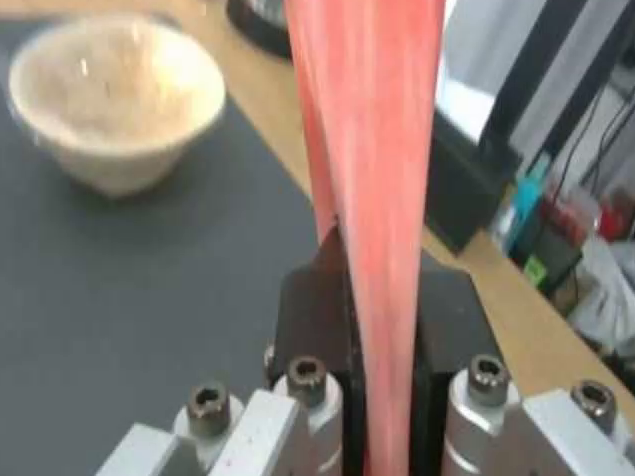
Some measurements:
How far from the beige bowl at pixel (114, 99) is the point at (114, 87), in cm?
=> 0.9 centimeters.
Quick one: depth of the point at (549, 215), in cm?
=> 110.4 centimeters.
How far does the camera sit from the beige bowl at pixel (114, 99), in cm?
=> 50.8 centimeters.
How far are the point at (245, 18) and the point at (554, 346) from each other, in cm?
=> 56.0 centimeters.
